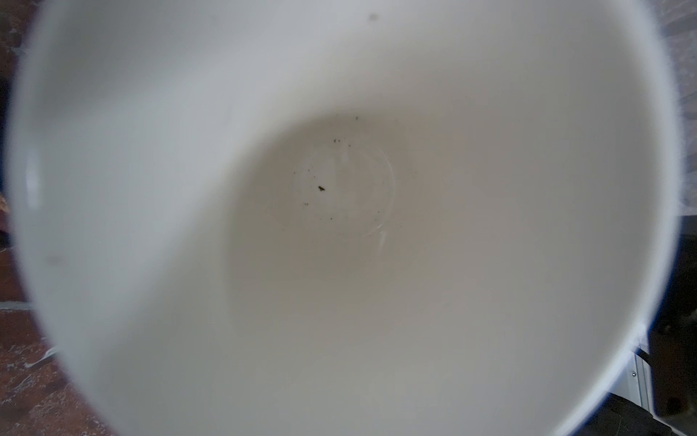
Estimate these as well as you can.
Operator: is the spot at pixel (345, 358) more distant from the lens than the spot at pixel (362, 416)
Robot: yes
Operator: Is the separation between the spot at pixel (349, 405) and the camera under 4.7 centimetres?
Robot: no
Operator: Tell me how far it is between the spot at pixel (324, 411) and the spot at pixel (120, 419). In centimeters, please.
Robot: 6.2 centimetres
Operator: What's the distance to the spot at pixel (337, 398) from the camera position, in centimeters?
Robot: 6.6 centimetres
